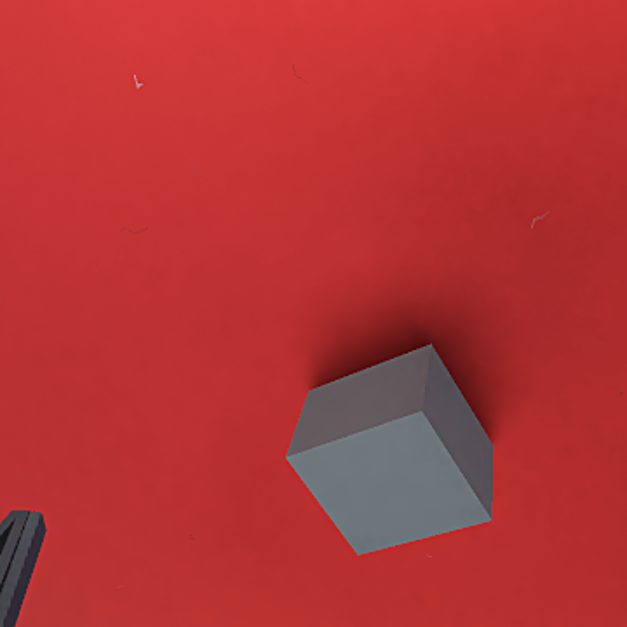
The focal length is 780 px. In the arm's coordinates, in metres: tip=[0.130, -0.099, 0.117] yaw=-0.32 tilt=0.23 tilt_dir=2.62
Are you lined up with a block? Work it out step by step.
Block: at (394, 453)
Where the gripper would land: (422, 232)
Error right in the picture: about 0.000 m
Error up in the picture: about -0.046 m
Picture right, in the arm's axes = (cos(yaw), sin(yaw)) = (cos(-0.32), sin(-0.32)) = (0.949, -0.315)
Picture up, in the arm's axes = (-sin(yaw), cos(yaw)) = (0.315, 0.949)
Move = error right * picture right + error up * picture up = 0.000 * (0.949, -0.315) + (-0.046) * (0.315, 0.949) = (-0.014, -0.044) m
Target = tip + move = (0.130, -0.099) + (-0.014, -0.044) = (0.116, -0.143) m
Distance to move = sqrt((-0.014)^2 + (-0.044)^2) = 0.046 m
Lined up (within 0.02 m)? 0.046 >= 0.02, so no
